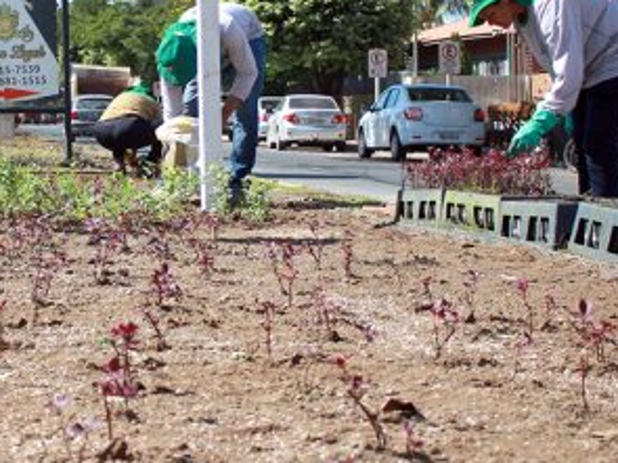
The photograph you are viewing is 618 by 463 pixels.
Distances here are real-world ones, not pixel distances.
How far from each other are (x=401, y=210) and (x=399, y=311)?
4.96 metres

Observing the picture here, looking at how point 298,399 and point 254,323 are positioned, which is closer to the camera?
point 298,399

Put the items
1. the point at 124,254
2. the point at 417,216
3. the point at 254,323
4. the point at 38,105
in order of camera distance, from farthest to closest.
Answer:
the point at 38,105, the point at 417,216, the point at 124,254, the point at 254,323

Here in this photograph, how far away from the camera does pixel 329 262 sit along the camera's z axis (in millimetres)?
8188

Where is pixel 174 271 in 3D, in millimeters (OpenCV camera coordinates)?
(-656, 195, 7879)

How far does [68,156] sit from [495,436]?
17142mm

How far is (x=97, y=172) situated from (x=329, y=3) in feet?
123

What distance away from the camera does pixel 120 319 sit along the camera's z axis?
617 cm

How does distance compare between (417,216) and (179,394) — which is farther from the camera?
(417,216)

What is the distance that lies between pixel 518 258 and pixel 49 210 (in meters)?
4.44

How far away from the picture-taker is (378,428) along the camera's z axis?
3891 millimetres

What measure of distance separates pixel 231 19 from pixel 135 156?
15.4 feet

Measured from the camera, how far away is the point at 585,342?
5186mm

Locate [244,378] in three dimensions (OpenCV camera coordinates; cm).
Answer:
(-20, 44, 487)

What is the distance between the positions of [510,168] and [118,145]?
7.02 metres

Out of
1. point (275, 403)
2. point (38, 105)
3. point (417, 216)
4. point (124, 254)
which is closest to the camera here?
point (275, 403)

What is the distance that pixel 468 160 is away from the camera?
10472mm

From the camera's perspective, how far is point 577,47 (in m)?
8.64

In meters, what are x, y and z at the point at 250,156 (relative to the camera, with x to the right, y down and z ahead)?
(-0.44, -0.57, 12.18)

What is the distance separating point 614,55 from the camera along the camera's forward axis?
8.97 metres

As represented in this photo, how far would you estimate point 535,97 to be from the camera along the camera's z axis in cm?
3802

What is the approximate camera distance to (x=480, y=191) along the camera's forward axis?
32.8ft

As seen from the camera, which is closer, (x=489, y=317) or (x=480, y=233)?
(x=489, y=317)
